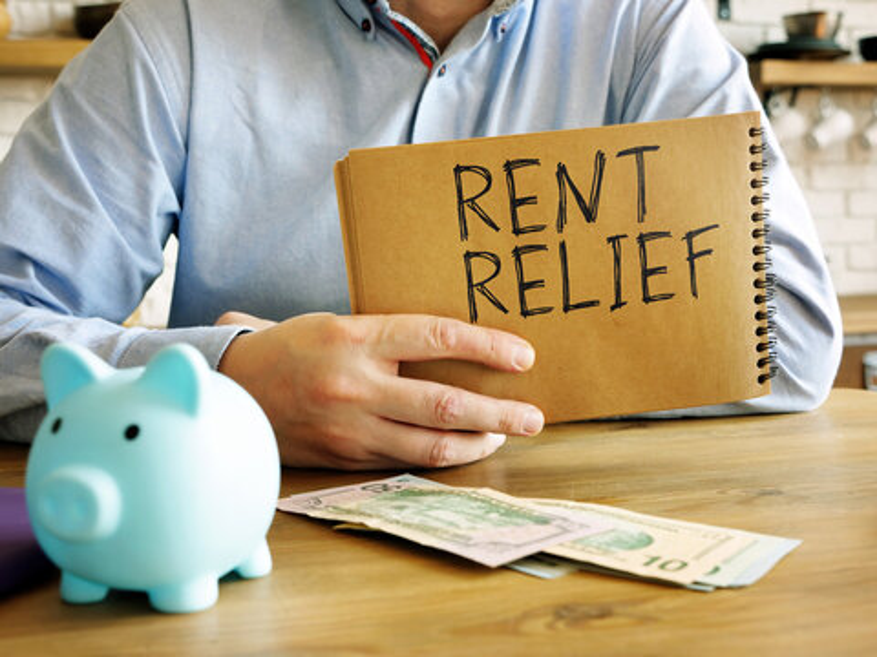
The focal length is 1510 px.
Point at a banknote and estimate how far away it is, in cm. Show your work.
Pixel: (446, 519)
Edges: (282, 500), (600, 530)
Apparent size = sqrt((600 - 282)^2 + (530 - 500)^2) = 319 px
Real size ≈ 15.0 cm
Distance from the camera = focal length * real size / apparent size = 1510 * 15.0 / 319 = 71.0 cm
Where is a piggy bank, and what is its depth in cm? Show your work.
Pixel: (150, 479)
Edges: (52, 345), (245, 577)
Apparent size = sqrt((245 - 52)^2 + (577 - 345)^2) = 302 px
Real size ≈ 12.0 cm
Distance from the camera = focal length * real size / apparent size = 1510 * 12.0 / 302 = 60.0 cm
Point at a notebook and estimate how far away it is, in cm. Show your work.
Pixel: (576, 258)
Edges: (342, 221), (770, 287)
Apparent size = sqrt((770 - 342)^2 + (287 - 221)^2) = 433 px
Real size ≈ 23.1 cm
Distance from the camera = focal length * real size / apparent size = 1510 * 23.1 / 433 = 80.6 cm
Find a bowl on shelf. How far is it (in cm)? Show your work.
Pixel: (812, 24)
Edges: (784, 26), (839, 24)
Apparent size = sqrt((839 - 784)^2 + (26 - 24)^2) = 55 px
Real size ≈ 8.8 cm
Distance from the camera = focal length * real size / apparent size = 1510 * 8.8 / 55 = 241.6 cm
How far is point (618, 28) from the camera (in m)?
1.131
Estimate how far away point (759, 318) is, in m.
0.835
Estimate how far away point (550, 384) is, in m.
0.816
